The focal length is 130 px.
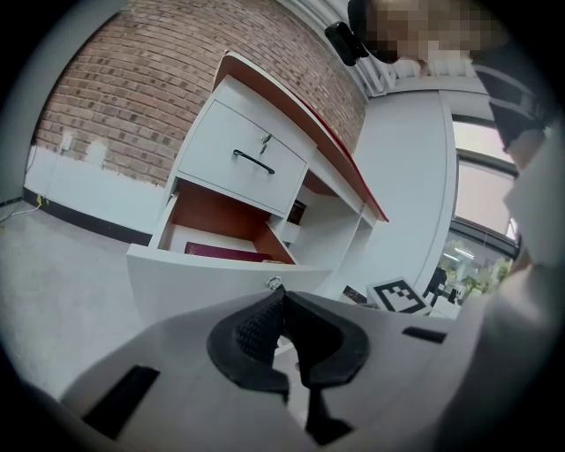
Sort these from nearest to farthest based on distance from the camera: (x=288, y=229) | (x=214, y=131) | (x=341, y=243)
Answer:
(x=214, y=131), (x=341, y=243), (x=288, y=229)

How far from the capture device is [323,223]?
2.961 feet

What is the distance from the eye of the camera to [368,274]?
3.417 ft

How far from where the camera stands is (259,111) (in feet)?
0.882

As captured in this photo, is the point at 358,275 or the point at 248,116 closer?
the point at 248,116

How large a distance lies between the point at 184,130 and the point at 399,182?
1.755m

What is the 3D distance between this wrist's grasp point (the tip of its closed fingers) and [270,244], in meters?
0.298

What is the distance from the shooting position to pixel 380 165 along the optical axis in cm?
118.9

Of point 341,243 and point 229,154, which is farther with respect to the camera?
point 341,243

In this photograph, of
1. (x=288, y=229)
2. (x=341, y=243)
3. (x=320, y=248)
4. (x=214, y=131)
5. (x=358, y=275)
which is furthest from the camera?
(x=358, y=275)

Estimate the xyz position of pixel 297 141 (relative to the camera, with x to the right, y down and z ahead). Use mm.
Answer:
(46, -244, 352)

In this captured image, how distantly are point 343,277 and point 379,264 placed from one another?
0.372 m

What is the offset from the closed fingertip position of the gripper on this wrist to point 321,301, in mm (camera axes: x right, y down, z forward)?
(20, 0, -26)

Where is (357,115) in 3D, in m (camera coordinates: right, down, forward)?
(0.989, -1.440, 1.311)

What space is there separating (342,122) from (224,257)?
172.9 cm

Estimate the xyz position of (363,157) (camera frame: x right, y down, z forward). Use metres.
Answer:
(0.982, -0.812, 1.356)

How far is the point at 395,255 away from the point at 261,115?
1322 mm

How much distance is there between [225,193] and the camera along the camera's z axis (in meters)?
0.294

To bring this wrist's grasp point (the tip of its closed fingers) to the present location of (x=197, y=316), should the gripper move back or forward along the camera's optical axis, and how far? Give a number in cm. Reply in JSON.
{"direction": "back", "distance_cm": 5.2}

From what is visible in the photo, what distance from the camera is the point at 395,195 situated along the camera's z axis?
103.0 cm

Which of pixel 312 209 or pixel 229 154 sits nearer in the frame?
pixel 229 154

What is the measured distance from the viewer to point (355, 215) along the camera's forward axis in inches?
29.02

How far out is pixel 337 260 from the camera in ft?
2.480

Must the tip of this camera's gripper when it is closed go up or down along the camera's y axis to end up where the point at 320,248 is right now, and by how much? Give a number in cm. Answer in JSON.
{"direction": "down", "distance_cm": 10.4}

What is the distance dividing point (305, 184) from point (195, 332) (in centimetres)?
94.1

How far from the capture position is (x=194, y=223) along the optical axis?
353 mm

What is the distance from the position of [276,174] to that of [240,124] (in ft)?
0.510
